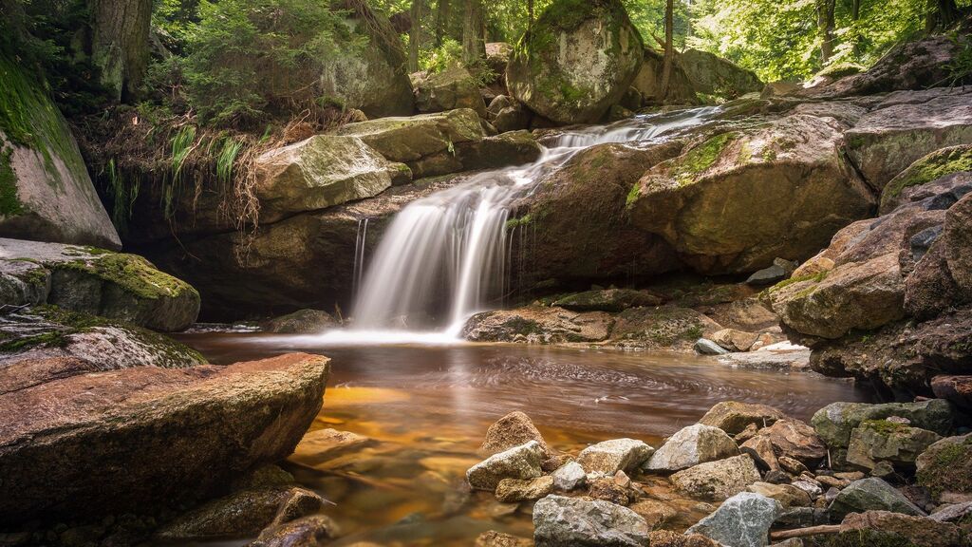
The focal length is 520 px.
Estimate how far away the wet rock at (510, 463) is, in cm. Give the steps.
Opposite edges: (467, 482), (546, 453)
True span ≈ 42.6 cm
Apparent span = √((546 - 467)² + (482 - 453)²) = 84 px
Depth = focal length × true span / apparent span = 520 × 42.6 / 84 = 263.7 cm
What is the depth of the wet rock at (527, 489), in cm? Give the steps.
Opposite edges: (494, 491), (554, 487)
True span ≈ 28.6 cm
Apparent span = √((554 - 494)² + (491 - 487)²) = 60 px
Depth = focal length × true span / apparent span = 520 × 28.6 / 60 = 247.9 cm
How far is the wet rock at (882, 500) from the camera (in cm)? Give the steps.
Opposite edges: (828, 515), (921, 509)
True span ≈ 36.4 cm
Apparent span = √((921 - 828)² + (515 - 509)²) = 93 px
Depth = focal length × true span / apparent span = 520 × 36.4 / 93 = 203.5 cm
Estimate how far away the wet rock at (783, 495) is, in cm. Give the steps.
Opposite edges: (745, 490), (810, 497)
True span ≈ 29.2 cm
Apparent span = √((810 - 745)² + (497 - 490)²) = 65 px
Depth = focal length × true span / apparent span = 520 × 29.2 / 65 = 233.6 cm
